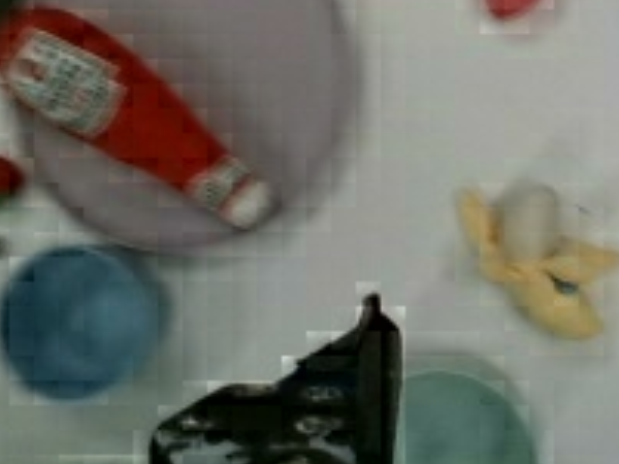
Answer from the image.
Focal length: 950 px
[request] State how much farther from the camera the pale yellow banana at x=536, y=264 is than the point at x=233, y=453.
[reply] The depth of the pale yellow banana at x=536, y=264 exceeds that of the point at x=233, y=453 by 19.1 inches.
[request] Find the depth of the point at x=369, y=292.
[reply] The distance from the camera to the point at x=369, y=292 is 24.7 inches.
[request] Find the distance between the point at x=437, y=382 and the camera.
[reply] Seen from the camera, the point at x=437, y=382 lies at a depth of 24.1 inches.
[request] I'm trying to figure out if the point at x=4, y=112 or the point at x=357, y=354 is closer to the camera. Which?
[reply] Comparing how far the point at x=4, y=112 and the point at x=357, y=354 are from the camera, the nearer is the point at x=357, y=354.
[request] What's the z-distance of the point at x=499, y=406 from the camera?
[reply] The point at x=499, y=406 sits 24.1 inches from the camera.
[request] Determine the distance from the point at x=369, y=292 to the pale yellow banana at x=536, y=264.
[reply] The segment joining the point at x=369, y=292 and the pale yellow banana at x=536, y=264 has a length of 4.3 inches.
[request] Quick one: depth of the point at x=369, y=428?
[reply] The range from the camera to the point at x=369, y=428 is 4.7 inches.
